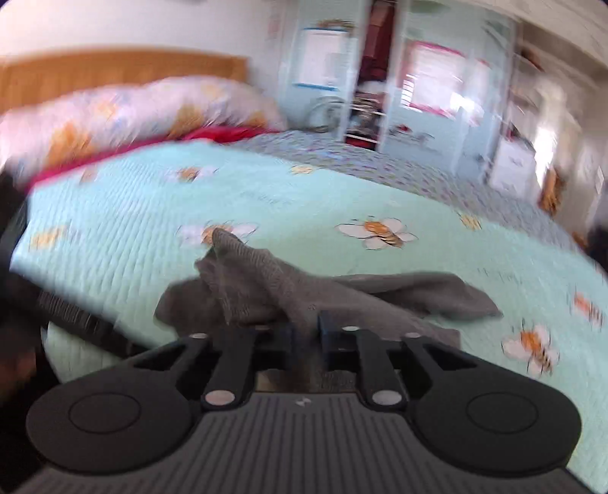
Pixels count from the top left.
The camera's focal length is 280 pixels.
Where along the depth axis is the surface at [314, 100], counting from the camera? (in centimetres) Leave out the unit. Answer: 234.0
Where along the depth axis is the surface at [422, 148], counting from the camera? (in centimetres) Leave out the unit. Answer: 212.5
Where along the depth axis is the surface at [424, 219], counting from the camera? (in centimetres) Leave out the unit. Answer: 69.3
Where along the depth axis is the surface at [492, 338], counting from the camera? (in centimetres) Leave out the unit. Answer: 32.9
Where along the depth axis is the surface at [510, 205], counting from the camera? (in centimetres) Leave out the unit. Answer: 103.5
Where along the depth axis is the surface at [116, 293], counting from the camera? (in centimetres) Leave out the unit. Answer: 32.5
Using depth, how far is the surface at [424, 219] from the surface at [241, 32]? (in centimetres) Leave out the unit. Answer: 199.2
